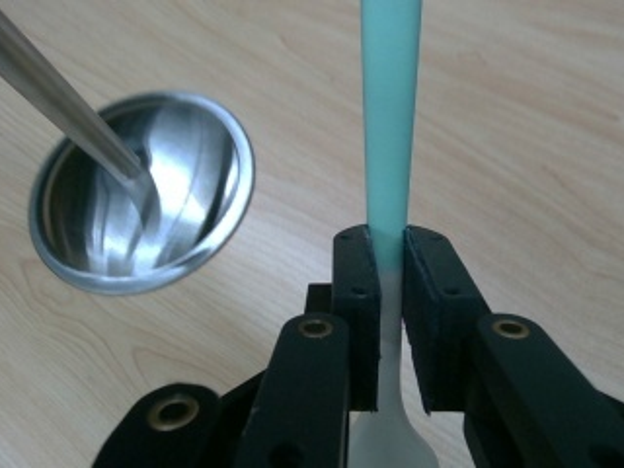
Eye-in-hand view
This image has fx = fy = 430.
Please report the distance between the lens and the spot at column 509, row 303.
about 22cm
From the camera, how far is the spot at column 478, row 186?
about 25cm
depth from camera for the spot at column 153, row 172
about 29cm
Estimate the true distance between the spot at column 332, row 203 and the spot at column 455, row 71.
about 13cm
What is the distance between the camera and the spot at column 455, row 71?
about 29cm
